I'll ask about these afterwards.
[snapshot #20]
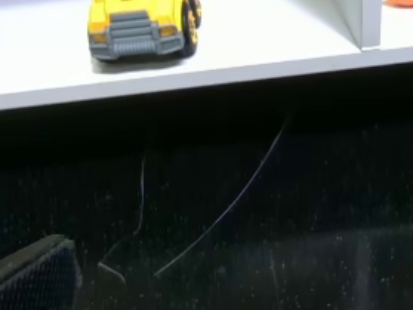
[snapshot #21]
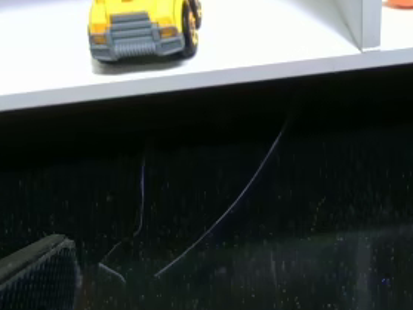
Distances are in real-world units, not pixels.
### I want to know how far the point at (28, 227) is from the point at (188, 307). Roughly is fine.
138 millimetres.

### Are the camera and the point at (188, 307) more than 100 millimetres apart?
Yes.

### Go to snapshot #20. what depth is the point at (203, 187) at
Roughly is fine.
349 millimetres.

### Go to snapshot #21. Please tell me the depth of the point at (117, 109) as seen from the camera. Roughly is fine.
453 millimetres.

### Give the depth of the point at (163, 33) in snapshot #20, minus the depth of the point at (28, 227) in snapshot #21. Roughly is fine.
-67 millimetres.

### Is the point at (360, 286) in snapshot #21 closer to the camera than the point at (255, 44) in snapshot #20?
Yes.

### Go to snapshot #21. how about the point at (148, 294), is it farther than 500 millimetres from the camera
No.

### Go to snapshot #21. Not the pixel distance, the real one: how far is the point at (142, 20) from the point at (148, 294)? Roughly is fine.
157 millimetres.

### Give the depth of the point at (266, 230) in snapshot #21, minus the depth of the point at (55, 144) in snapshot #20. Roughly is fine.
-116 millimetres.

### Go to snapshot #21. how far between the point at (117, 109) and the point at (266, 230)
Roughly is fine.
209 millimetres.

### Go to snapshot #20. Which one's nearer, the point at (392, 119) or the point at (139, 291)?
The point at (139, 291).

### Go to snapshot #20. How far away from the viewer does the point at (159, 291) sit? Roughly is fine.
286 millimetres.

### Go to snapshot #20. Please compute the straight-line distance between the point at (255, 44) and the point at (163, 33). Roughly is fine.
64 millimetres.

